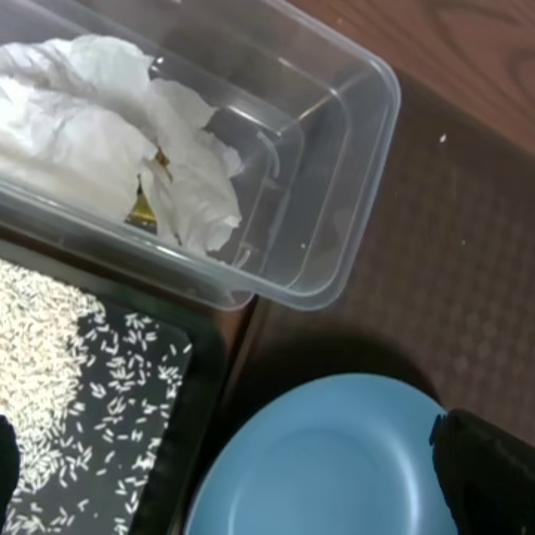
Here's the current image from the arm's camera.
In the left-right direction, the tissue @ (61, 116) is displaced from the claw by 0.073 meters left.
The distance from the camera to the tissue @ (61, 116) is 0.221 meters.
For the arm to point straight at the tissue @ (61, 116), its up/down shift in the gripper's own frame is 0.038 meters up.
